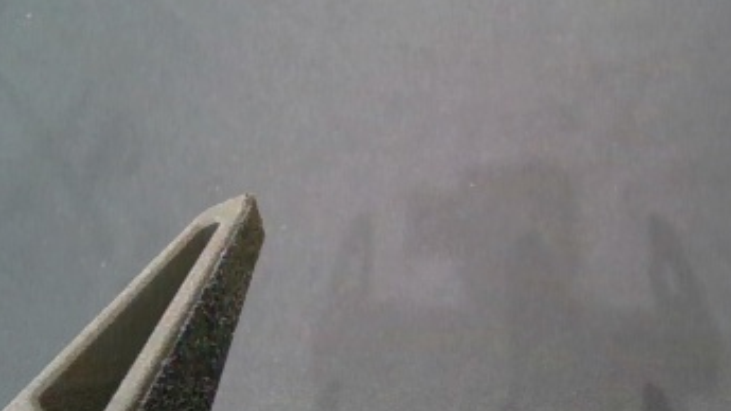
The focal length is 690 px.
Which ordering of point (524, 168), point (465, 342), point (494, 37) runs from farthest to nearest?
point (494, 37) > point (524, 168) > point (465, 342)

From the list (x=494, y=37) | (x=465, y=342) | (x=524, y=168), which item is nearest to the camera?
(x=465, y=342)

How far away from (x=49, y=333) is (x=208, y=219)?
15.8 centimetres

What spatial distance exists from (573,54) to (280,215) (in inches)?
5.11

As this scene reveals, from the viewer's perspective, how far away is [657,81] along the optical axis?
0.844 feet

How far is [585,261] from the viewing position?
232 mm

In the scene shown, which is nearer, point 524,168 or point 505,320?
point 505,320

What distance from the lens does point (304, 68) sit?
0.28 m

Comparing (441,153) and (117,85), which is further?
(117,85)

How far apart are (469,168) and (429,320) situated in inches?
2.35

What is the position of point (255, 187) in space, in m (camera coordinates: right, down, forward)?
(-0.039, -0.006, 0.262)

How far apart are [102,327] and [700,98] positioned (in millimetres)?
234

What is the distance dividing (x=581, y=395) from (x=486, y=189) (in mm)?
80

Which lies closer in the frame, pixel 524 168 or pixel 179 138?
pixel 524 168

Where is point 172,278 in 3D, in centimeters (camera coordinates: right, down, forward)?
(-2.7, 1.1, 10.5)

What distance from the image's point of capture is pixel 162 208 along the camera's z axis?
0.26 meters

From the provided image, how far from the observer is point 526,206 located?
24.3cm

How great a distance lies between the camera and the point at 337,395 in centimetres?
22.6

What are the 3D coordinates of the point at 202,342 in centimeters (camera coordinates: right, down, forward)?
(-2.3, 2.0, 10.2)

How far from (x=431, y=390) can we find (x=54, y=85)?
19.3 centimetres

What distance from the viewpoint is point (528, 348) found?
22.2 cm

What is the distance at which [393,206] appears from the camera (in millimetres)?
251

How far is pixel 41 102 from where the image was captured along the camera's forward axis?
0.29 metres
